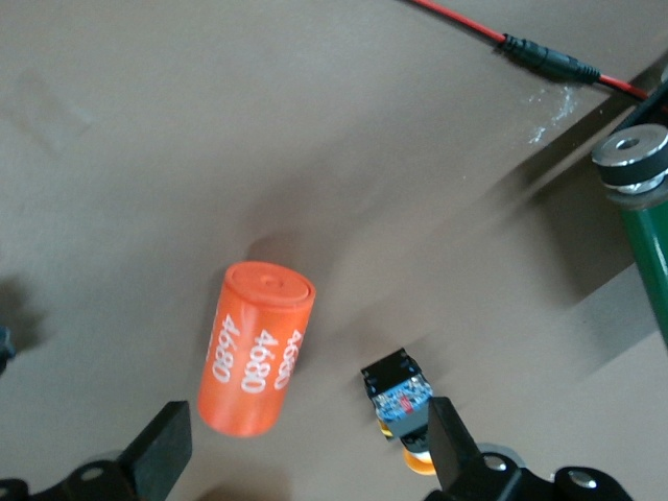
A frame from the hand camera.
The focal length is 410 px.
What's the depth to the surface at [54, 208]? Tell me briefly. Roughly 19.0 centimetres.
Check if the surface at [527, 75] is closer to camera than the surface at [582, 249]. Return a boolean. true
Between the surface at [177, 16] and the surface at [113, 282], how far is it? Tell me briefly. Approximately 13.2 centimetres.
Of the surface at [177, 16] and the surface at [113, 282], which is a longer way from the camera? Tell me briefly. The more distant is the surface at [113, 282].
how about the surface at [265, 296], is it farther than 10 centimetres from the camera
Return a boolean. true
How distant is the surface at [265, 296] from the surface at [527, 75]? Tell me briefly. roughly 17.9 centimetres
